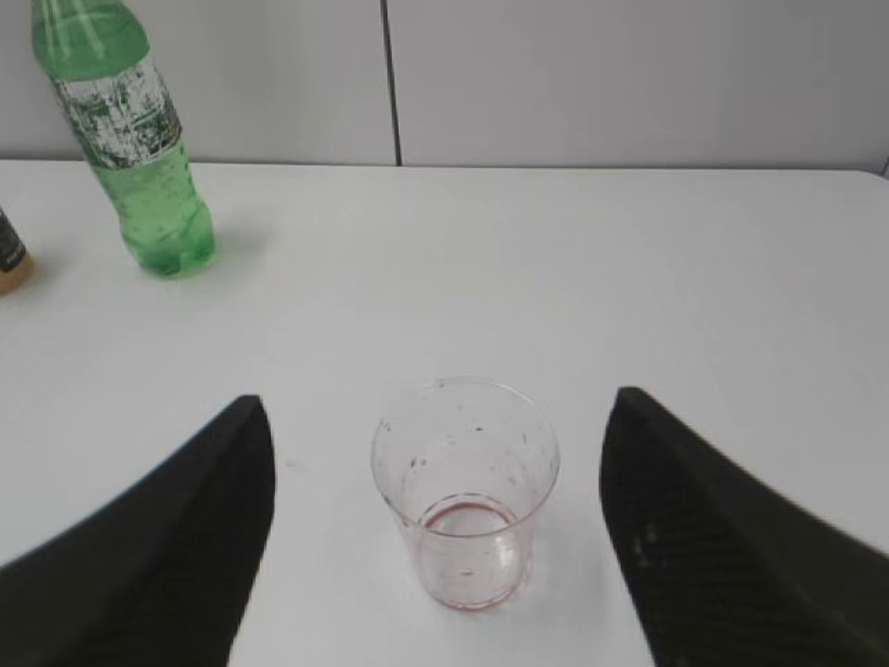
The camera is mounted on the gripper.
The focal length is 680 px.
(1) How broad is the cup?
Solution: 6.7cm
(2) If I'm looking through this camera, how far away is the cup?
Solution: 35.3cm
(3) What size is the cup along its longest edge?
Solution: 10.2cm
